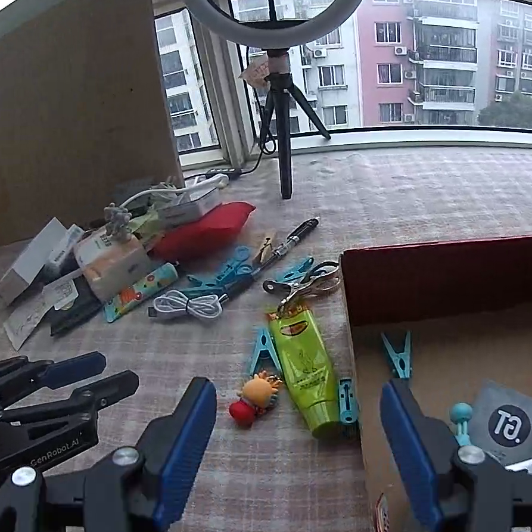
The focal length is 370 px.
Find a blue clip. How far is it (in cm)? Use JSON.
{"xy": [400, 361], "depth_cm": 30.3}
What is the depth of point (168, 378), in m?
0.333
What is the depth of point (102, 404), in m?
0.202
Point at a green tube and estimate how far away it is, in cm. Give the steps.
Location: (304, 358)
Endpoints: (285, 382), (333, 368)
Apparent size = sqrt((333 - 285)**2 + (382 - 368)**2) = 50 px
Physical size ~ 4.2 cm
Distance = focal length * physical size / apparent size = 370 * 4.2 / 50 = 31.1 cm
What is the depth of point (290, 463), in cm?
26.3
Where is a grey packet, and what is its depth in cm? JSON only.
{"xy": [509, 423], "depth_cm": 24.1}
